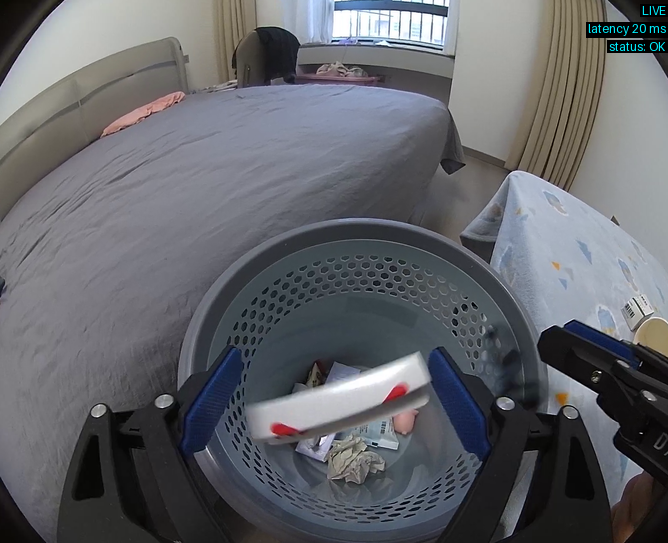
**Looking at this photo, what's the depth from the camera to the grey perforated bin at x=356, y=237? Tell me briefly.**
Estimated at 24.4 centimeters.

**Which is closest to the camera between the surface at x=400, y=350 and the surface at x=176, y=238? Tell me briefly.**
The closer one is the surface at x=176, y=238.

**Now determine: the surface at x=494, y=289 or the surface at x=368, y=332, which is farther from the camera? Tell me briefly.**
The surface at x=368, y=332 is further away.

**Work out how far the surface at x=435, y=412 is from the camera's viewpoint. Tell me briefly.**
30.0 centimeters.

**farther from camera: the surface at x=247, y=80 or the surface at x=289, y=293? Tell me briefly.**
My answer is the surface at x=247, y=80.

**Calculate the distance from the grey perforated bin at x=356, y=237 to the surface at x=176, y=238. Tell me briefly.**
That's roughly 17.6 centimeters.

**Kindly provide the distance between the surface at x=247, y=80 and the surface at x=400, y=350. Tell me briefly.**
The distance is about 191.6 centimeters.

